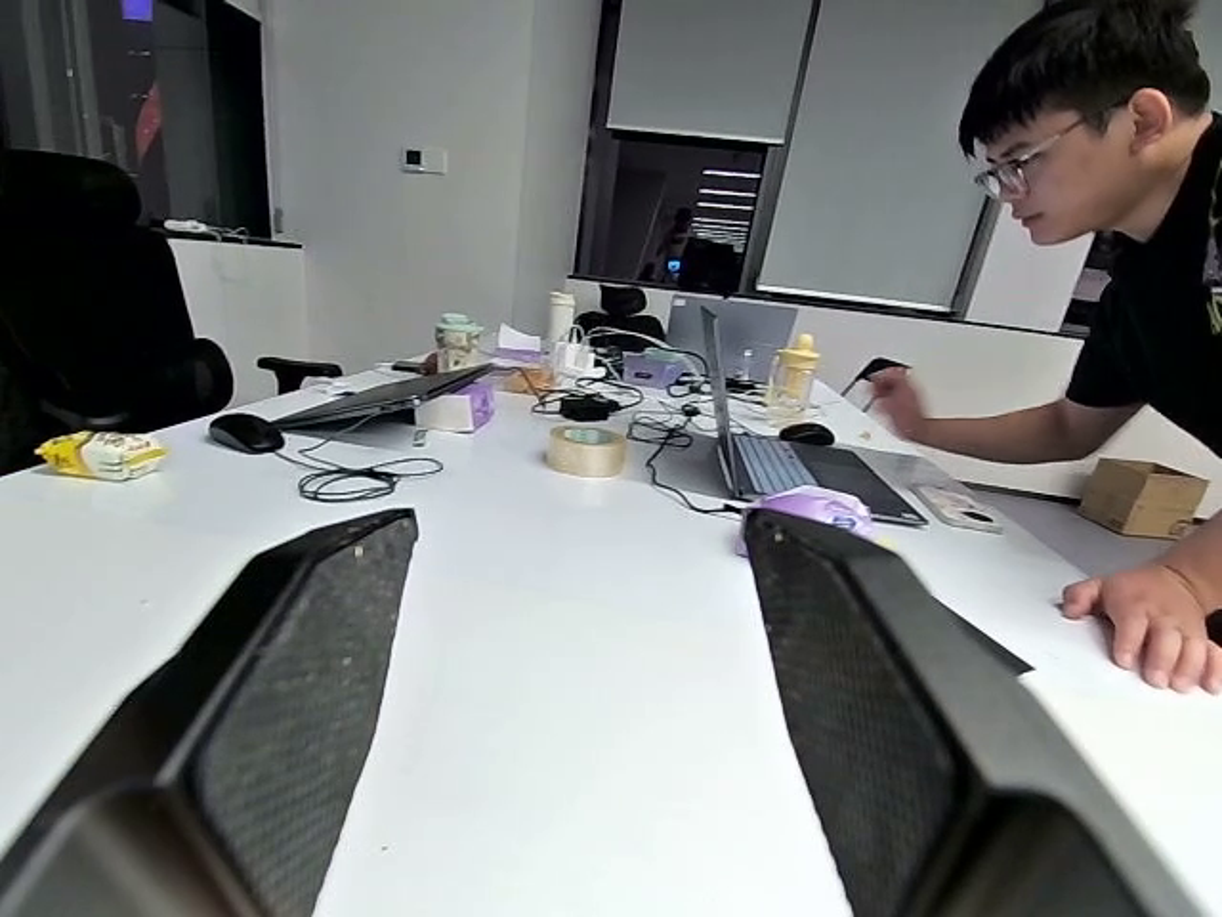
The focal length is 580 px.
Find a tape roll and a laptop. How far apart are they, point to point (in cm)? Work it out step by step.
Tape roll: pixel (579, 449), depth ≈ 76.6 cm
Laptop: pixel (760, 467), depth ≈ 85.8 cm
Gap across the image ≈ 26.8 cm
Depth gap = 85.8 - 76.6 = 9.2 cm
Straight-line distance = √(gap across the image² + depth gap²) = √(26.8² + 9.2²) = 28.3 cm
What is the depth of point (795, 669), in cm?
8.2
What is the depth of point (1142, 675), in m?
0.468
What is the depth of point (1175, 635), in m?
0.465
